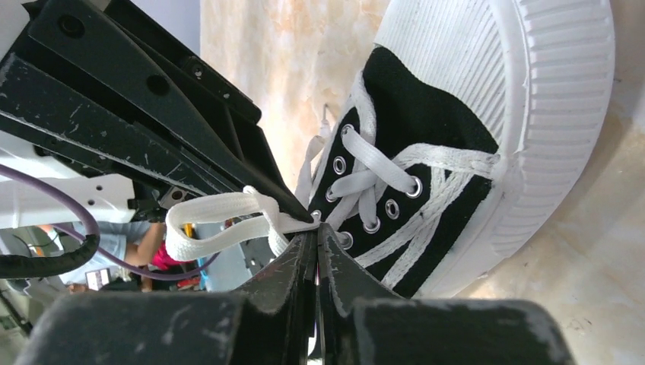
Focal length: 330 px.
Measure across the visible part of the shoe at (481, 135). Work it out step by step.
Physical span ≈ 9.1 cm
Endpoints: (360, 72), (572, 183)
Span in the image = √((572 - 360)² + (183 - 72)²) = 239 px
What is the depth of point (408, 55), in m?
0.122
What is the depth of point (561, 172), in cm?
10.5
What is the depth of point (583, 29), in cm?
9.0
